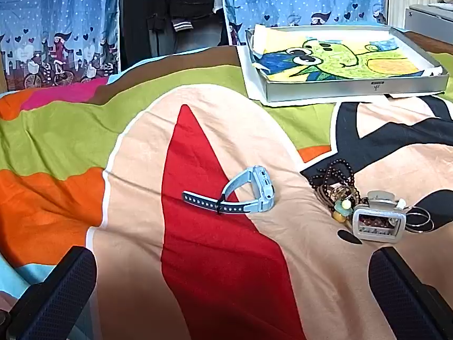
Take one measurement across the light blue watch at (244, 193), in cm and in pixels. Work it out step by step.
Actual size ≈ 8.4 cm
Edge pixels: (205, 208), (271, 184)
Size in the image = √((271 - 205)² + (208 - 184)²) = 70 px
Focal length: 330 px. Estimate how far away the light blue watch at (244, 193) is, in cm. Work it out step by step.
Depth = focal length × actual size / size in the image = 330 × 8.4 / 70 = 39.6 cm
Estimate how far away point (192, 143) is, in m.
0.453
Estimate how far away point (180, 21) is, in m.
1.255
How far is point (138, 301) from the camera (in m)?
0.245
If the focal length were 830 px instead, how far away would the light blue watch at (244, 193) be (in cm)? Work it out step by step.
Depth = focal length × actual size / size in the image = 830 × 8.4 / 70 = 99.6 cm
